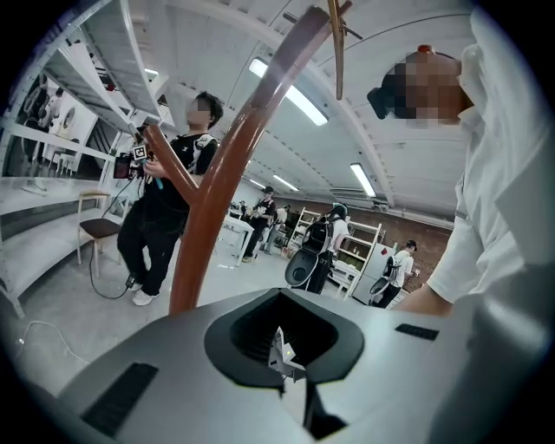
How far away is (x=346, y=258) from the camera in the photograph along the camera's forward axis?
11.841 feet

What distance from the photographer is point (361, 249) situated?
136.76 inches

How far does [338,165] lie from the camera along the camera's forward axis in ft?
9.843

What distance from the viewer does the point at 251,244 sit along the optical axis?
271.7 cm

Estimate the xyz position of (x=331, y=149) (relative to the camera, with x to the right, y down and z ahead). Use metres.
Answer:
(1.163, -1.622, 2.542)

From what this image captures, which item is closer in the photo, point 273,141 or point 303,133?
point 303,133

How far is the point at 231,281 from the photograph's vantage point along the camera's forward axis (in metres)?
1.818

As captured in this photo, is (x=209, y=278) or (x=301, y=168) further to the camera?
(x=301, y=168)

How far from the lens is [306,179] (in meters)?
4.674

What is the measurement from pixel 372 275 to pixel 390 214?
1.943 meters

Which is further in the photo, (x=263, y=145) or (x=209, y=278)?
(x=263, y=145)

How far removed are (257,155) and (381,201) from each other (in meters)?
4.272

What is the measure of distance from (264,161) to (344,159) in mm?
2908

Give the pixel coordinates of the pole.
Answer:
(226, 165)

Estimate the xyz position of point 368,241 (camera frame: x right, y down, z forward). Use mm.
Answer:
(2729, 559, 3532)

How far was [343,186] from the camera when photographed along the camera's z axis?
4050 mm

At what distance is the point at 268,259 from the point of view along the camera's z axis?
346.2cm

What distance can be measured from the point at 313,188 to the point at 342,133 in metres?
2.945
